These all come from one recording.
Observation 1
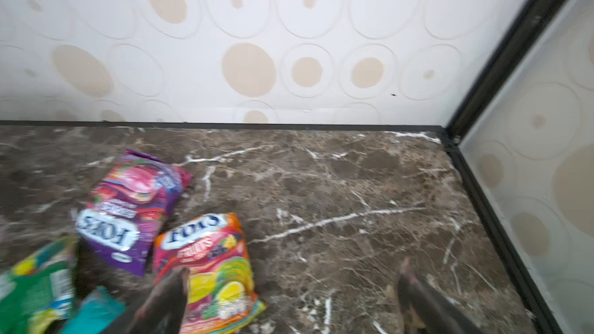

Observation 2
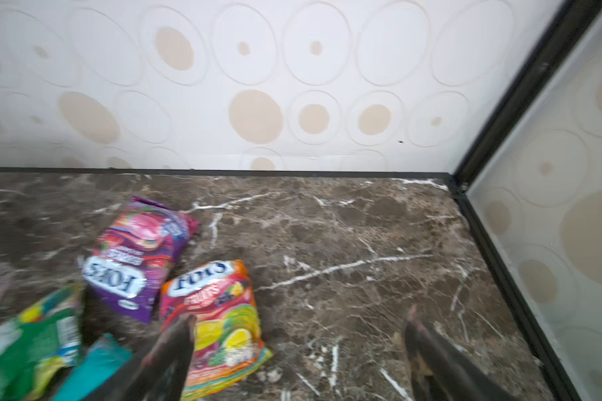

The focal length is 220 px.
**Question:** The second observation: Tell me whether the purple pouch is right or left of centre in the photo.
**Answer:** left

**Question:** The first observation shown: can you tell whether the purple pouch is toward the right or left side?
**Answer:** left

